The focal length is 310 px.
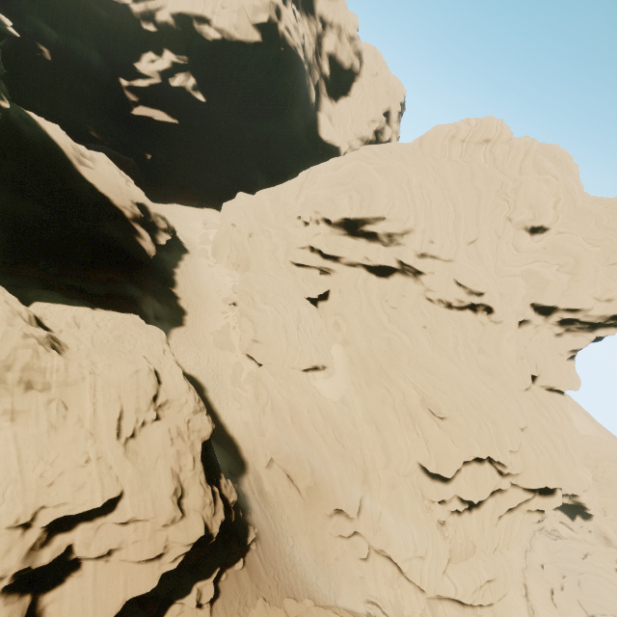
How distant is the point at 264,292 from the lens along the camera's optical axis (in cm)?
3431

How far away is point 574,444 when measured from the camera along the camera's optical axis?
3225 centimetres

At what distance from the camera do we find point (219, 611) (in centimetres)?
1678

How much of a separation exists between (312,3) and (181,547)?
346 ft

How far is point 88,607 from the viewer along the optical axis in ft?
38.5

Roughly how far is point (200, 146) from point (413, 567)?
6989cm

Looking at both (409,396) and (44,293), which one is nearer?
(44,293)

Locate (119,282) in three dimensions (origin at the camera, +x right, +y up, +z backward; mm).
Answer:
(-18057, 2435, -29406)

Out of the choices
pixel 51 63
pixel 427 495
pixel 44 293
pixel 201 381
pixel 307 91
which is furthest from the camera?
pixel 307 91

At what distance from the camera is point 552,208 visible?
36188 millimetres

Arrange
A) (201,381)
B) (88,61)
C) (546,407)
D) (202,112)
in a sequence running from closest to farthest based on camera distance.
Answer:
1. (201,381)
2. (546,407)
3. (88,61)
4. (202,112)

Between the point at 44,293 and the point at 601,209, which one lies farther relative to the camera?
the point at 601,209

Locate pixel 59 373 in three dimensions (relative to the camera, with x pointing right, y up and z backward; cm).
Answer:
(-1115, -291, -1380)

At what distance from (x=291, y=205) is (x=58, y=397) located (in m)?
35.2

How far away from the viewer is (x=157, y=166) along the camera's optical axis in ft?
186

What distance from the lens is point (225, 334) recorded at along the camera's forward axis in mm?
31969

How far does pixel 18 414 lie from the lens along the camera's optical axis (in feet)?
40.0

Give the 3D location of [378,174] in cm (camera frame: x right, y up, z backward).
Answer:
(794, 1516, -3503)

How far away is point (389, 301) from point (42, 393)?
32580mm

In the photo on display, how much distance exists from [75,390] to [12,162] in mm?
22019

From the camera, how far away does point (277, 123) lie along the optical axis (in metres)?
67.8

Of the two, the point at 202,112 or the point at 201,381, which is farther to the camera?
the point at 202,112

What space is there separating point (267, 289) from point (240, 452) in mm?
16830
